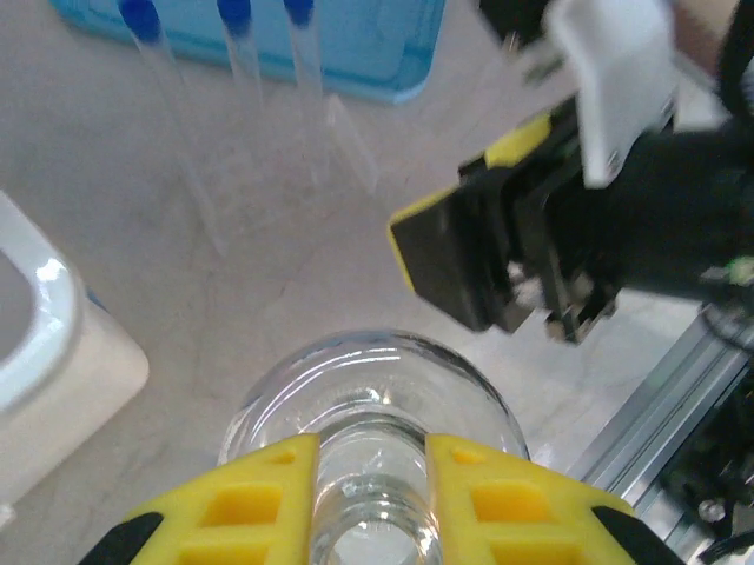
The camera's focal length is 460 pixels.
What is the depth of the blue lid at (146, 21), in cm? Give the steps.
Physical size ≈ 1.5 cm
Edges: (125, 21), (159, 21)
Size in pixels = 159 - 125 = 34 px
Distance from the camera = focal length × physical size / size in pixels = 460 × 1.5 / 34 = 20.3 cm
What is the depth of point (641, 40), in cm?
13.9
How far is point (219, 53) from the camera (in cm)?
39.5
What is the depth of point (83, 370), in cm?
20.5
